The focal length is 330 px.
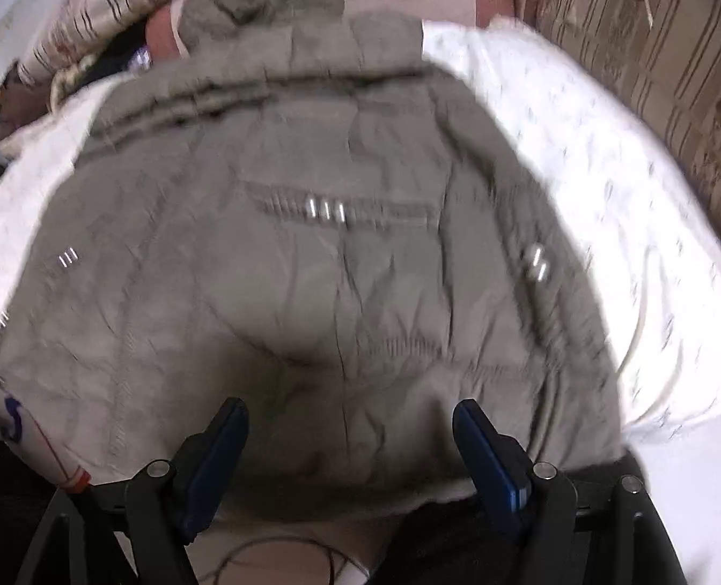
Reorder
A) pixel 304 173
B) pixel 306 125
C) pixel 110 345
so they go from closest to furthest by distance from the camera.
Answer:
pixel 110 345 < pixel 304 173 < pixel 306 125

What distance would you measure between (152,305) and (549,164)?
0.32m

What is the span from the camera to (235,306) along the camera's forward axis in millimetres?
162

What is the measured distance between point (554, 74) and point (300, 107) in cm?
39.5

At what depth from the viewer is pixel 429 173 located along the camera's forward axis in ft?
0.64

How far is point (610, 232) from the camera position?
19.4cm

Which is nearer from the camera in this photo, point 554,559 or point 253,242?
point 554,559

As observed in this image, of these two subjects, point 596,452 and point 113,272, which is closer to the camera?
point 596,452

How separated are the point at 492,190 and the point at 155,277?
8.19 inches

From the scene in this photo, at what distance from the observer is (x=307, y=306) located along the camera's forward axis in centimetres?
16.4

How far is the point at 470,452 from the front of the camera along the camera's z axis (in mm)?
89

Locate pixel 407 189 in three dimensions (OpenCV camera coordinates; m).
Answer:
(0.029, -0.063, 0.192)

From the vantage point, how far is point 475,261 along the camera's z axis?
161 millimetres

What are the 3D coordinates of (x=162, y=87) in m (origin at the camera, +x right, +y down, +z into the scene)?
(-0.228, -0.247, 0.281)

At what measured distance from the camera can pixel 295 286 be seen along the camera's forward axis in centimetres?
16.8

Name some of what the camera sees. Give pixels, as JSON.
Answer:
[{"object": "striped cushion", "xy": [678, 84]}]

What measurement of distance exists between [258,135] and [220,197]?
0.07 meters

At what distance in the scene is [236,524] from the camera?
0.12m
